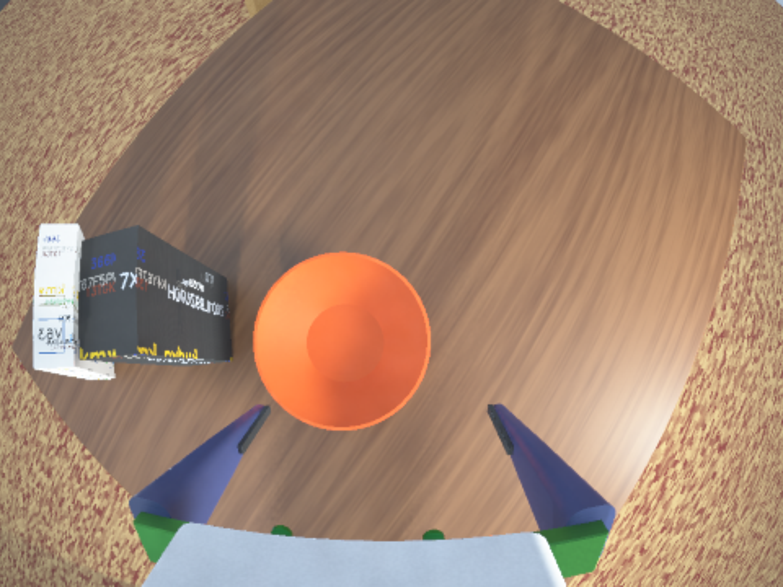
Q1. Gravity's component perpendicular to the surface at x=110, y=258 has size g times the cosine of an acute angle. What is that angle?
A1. about 0 deg

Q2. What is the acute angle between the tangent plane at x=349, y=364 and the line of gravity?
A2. about 90 deg

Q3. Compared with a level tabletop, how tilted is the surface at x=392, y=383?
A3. about 45 deg

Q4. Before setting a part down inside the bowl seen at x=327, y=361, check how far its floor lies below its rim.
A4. about 32 millimetres

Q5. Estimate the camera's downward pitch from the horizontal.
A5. about 79 deg

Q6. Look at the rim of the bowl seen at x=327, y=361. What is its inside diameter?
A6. about 124 millimetres

